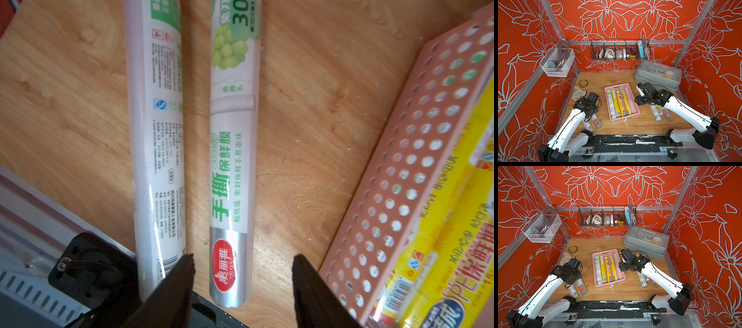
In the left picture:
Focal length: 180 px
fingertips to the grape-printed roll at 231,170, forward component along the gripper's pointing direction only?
0.086 meters
